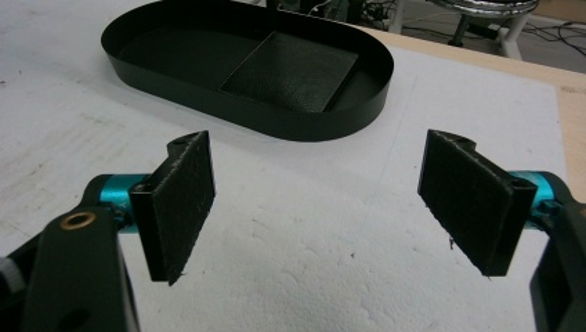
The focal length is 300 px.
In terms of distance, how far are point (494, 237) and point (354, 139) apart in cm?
17.2

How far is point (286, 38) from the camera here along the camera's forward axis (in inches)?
12.67

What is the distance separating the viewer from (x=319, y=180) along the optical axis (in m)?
0.217

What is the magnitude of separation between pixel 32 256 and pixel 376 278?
0.155 metres

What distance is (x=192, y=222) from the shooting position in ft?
0.311

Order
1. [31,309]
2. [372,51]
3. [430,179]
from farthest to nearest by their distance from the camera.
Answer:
[372,51] > [430,179] > [31,309]

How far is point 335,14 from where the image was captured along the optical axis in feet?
5.095

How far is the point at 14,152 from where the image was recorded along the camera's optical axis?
233mm

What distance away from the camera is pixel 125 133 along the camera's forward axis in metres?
0.248

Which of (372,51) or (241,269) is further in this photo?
(372,51)

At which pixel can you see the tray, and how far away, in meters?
[172,83], 0.255 meters

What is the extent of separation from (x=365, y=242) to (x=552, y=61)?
1886 millimetres

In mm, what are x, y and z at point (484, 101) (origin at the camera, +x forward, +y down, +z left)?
(281, -61, -182)

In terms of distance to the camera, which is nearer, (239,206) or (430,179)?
(430,179)

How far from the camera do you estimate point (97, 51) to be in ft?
1.095

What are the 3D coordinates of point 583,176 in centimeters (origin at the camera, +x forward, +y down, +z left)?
(22.0, 0.7, -21.5)

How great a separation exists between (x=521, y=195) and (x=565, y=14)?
2.480m

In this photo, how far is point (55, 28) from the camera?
0.374 meters
